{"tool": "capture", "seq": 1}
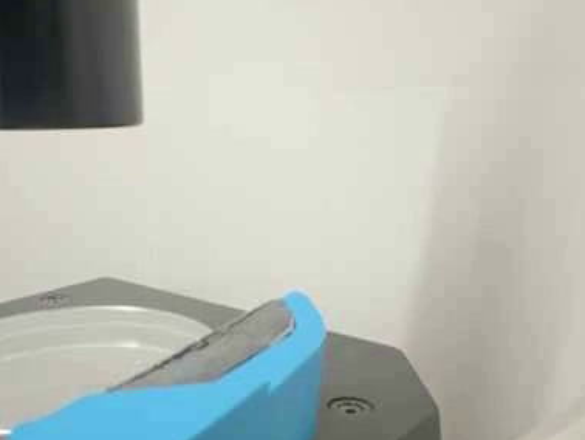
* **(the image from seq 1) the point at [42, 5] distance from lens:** 6.0 in.
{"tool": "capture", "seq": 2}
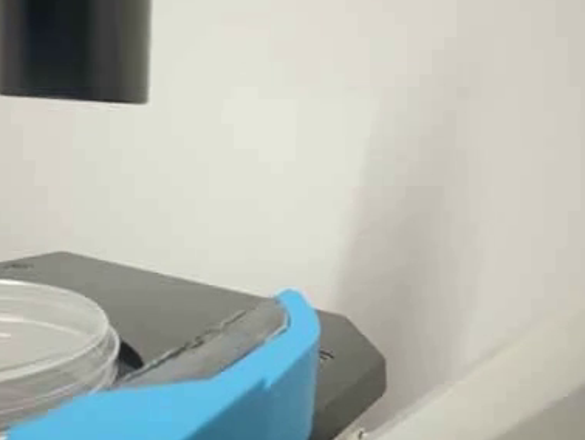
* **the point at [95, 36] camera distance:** 7.2 in.
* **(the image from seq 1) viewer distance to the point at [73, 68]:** 6.2 in.
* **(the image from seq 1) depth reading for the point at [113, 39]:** 6.4 in.
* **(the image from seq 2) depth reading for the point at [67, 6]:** 7.0 in.
